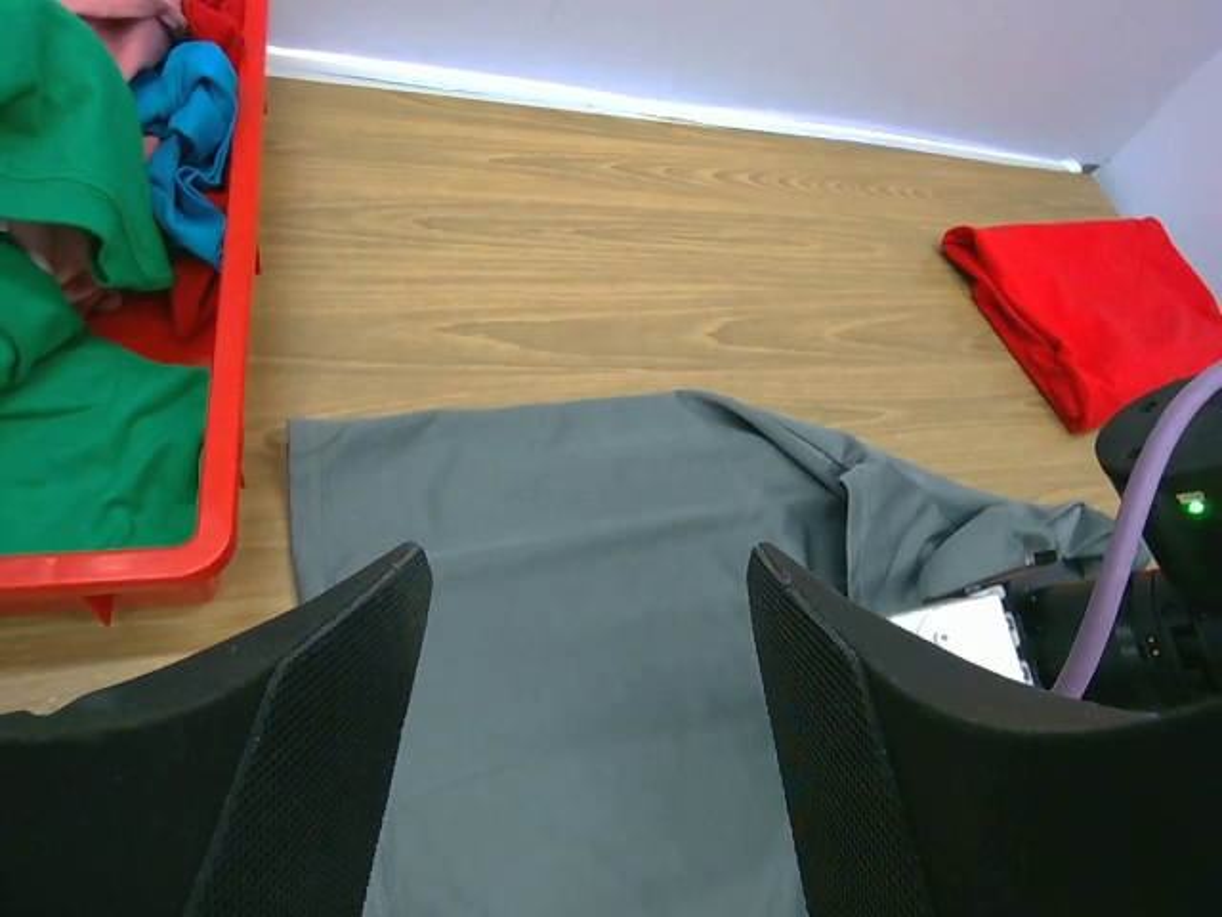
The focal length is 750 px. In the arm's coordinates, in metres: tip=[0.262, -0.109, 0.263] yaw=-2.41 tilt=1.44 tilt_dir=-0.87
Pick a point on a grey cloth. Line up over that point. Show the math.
Grey cloth: pixel (587, 772)
Spot straight below the gripper: (455, 777)
Offset right in the image ≈ 0.064 m
Offset up in the image ≈ 0.006 m
Image right, in the arm's axes = (cos(yaw), sin(yaw)) = (cos(-2.41), sin(-2.41)) = (-0.744, -0.668)
Image up, in the arm's axes = (-sin(yaw), cos(yaw)) = (0.668, -0.744)
Move = offset right × image right + offset up × image up = 0.064 × (-0.744, -0.668) + 0.006 × (0.668, -0.744) = (-0.044, -0.047) m
Target = tip + move = (0.262, -0.109) + (-0.044, -0.047) = (0.218, -0.156) m
Distance to move = √((-0.044)² + (-0.047)²) = 0.064 m
Lined up before moving (within 0.02 m)? 0.064 ≥ 0.02, so no
